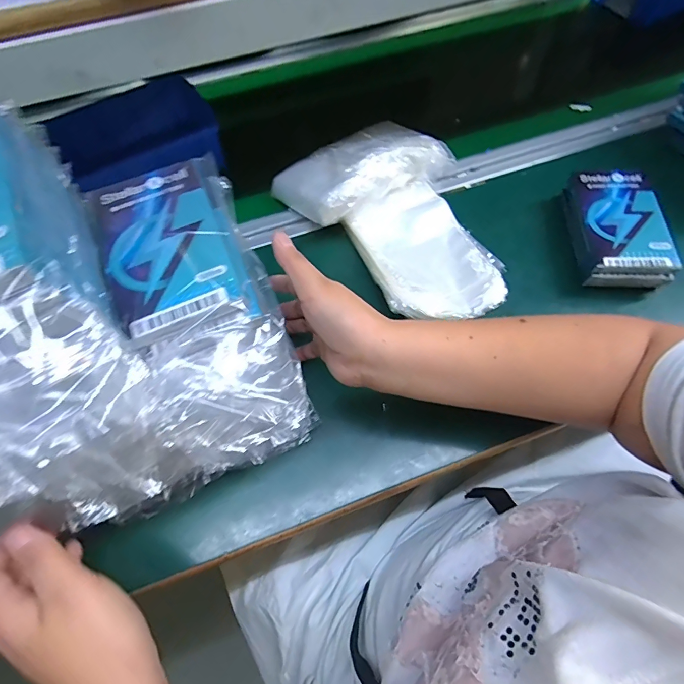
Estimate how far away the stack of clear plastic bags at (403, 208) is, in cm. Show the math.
Endpoints: (331, 143), (499, 305)
Real size ≈ 25.4 cm
Size in the image = √((499 − 331)² + (305 − 143)²) = 233 px
Focal length ≈ 400 px
Depth = focal length × real size ÷ size in the image = 400 × 25.4 ÷ 233 = 43.6 cm
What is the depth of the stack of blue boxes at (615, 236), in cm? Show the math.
Endpoints: (622, 170), (622, 287)
Real size ≈ 12.6 cm
Size in the image = 287 − 170 = 117 px
Depth = focal length × real size ÷ size in the image = 400 × 12.6 ÷ 117 = 43.1 cm
